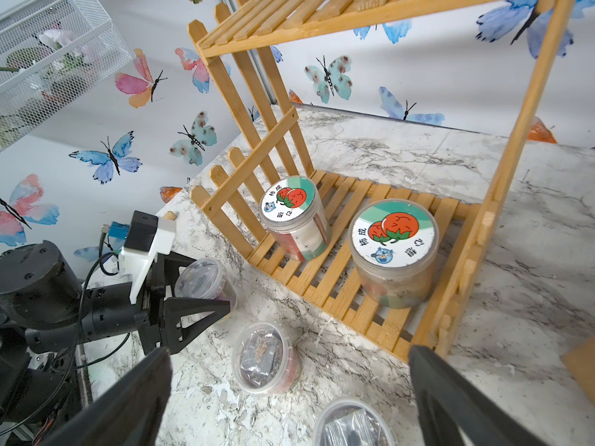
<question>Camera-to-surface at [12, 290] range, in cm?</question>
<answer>That's 19.0 centimeters.</answer>
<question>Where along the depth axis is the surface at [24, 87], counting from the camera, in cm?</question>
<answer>Somewhere near 34.1 centimeters.</answer>
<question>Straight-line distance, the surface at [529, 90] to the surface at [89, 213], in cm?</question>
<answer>Roughly 78.4 centimeters in a straight line.</answer>
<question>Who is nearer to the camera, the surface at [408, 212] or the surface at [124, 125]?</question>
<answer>The surface at [408, 212], I think.</answer>
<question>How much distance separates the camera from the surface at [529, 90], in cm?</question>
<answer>The camera is 14.6 centimeters from the surface at [529, 90].</answer>
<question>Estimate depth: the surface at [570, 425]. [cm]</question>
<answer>Around 22.1 centimeters.</answer>
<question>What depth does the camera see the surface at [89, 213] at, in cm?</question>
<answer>Close to 58.9 centimeters.</answer>
